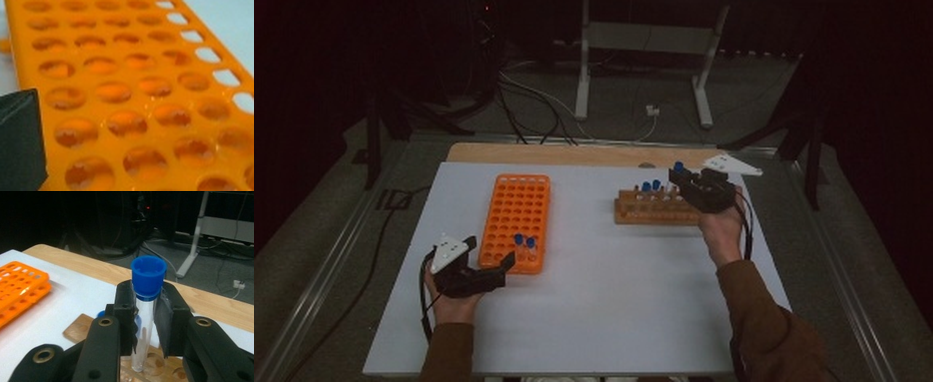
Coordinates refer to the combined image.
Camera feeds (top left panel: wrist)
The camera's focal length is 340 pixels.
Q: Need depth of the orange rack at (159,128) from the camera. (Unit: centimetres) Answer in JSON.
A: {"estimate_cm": 15}
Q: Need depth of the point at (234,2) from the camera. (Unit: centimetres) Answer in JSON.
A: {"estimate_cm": 39}
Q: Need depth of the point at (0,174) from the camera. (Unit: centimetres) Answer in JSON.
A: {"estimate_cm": 7}
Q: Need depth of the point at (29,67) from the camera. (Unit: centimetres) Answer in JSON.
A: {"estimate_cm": 18}
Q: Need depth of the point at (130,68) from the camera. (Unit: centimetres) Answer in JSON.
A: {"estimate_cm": 19}
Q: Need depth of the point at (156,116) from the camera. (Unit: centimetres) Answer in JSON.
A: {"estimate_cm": 16}
